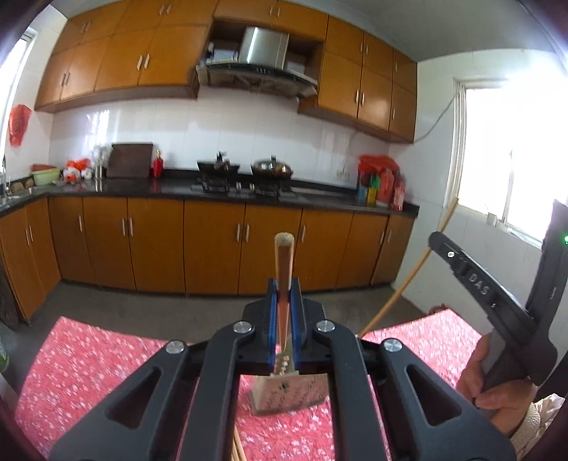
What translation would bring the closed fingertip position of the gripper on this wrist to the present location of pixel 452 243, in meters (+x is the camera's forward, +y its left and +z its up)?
(0.024, -0.155, 0.024)

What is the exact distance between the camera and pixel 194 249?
1296mm

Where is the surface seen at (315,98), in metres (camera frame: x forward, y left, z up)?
(1.407, -0.243, 1.004)

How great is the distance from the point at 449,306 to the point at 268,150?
2.046 m

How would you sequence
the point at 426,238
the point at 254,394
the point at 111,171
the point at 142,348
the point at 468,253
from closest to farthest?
the point at 254,394 → the point at 142,348 → the point at 468,253 → the point at 111,171 → the point at 426,238

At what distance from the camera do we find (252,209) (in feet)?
4.344

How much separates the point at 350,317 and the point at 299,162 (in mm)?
1376

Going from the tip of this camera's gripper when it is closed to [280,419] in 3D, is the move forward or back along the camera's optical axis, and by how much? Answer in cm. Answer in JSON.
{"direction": "forward", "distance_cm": 12.6}

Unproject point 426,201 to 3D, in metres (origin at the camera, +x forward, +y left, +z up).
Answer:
(1.659, -1.296, 0.276)

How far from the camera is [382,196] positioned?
1.842 metres

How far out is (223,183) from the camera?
143.7 cm

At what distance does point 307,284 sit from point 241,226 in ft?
2.306

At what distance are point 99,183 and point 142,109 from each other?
71.2 cm

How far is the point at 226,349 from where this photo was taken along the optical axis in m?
0.063

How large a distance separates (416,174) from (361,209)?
0.805 metres

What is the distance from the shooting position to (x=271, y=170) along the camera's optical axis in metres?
1.468

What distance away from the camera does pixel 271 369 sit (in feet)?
0.212

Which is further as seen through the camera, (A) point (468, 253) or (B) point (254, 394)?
(A) point (468, 253)

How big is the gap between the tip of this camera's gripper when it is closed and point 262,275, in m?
1.410

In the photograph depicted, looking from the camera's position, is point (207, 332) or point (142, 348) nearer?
point (142, 348)

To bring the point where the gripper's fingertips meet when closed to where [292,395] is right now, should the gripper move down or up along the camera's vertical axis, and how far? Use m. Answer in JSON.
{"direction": "down", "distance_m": 0.204}

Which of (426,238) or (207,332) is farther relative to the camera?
(426,238)

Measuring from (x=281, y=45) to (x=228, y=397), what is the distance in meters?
1.866

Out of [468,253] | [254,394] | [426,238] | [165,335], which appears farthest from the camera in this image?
[426,238]

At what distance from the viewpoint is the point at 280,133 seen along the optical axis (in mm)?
1754

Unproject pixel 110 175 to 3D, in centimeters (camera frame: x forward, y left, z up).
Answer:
(134.0, 142.2, 46.5)

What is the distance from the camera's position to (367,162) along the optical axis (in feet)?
6.340
